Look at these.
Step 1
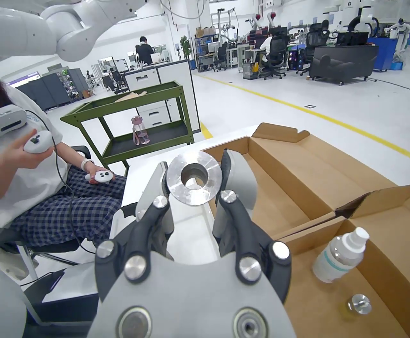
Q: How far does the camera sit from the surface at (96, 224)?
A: ~0.506 m
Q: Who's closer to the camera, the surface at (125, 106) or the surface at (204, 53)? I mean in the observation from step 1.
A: The surface at (125, 106)
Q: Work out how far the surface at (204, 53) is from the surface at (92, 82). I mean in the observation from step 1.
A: ~4.050 m
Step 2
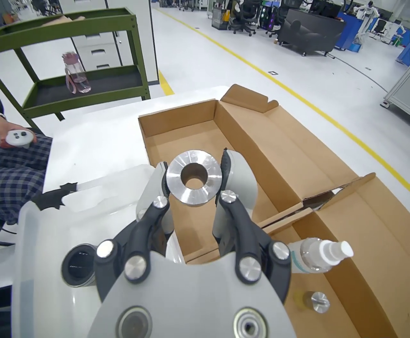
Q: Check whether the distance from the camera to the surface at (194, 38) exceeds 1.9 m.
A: Yes
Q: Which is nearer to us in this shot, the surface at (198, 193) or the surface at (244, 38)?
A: The surface at (198, 193)
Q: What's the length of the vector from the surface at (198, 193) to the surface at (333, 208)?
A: ~0.288 m
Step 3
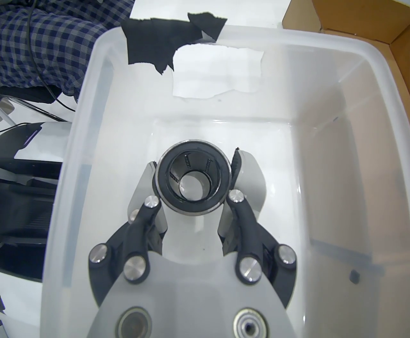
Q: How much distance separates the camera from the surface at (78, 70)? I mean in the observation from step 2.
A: ~0.809 m
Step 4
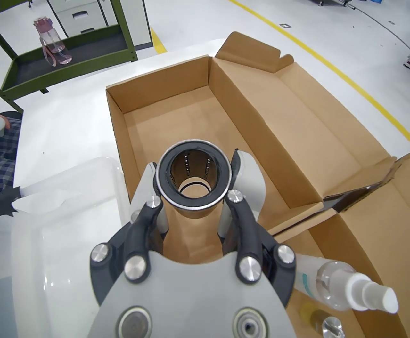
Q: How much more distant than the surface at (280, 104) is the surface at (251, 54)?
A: ~0.052 m
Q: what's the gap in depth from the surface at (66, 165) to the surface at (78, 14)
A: ~0.845 m
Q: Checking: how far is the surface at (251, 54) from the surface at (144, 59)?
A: ~0.285 m
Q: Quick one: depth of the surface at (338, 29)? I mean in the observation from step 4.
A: ~1.778 m
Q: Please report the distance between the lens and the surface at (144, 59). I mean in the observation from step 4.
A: ~0.414 m
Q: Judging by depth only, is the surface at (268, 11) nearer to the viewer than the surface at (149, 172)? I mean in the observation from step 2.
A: No
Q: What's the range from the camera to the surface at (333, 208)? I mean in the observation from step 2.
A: ~0.255 m
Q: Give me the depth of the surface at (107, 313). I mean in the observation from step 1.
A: ~0.045 m
